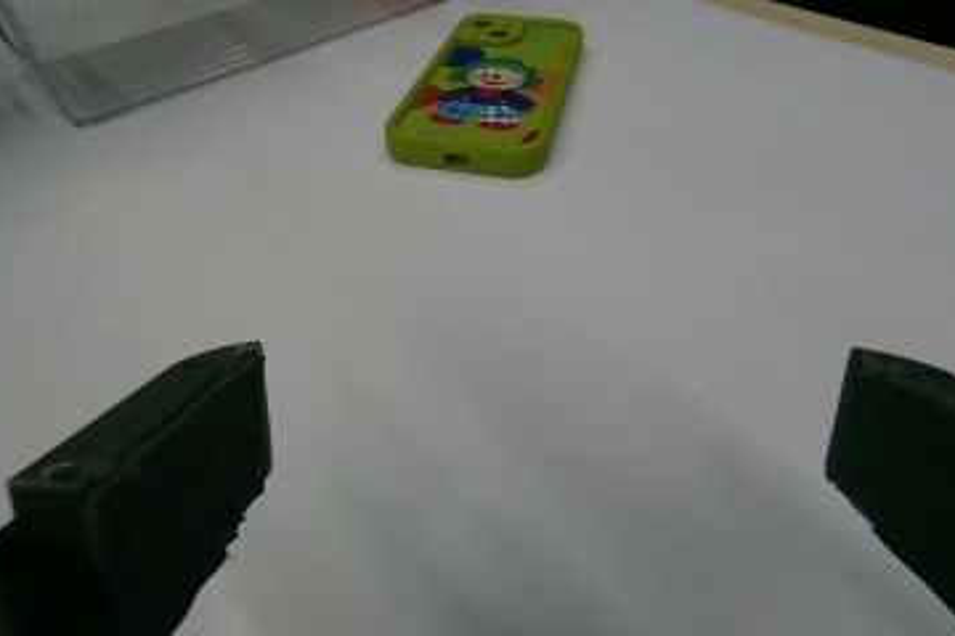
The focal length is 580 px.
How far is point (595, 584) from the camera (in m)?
0.14
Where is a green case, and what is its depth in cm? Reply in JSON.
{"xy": [476, 115], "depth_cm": 27.2}
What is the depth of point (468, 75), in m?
0.30
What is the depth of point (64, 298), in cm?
21.4
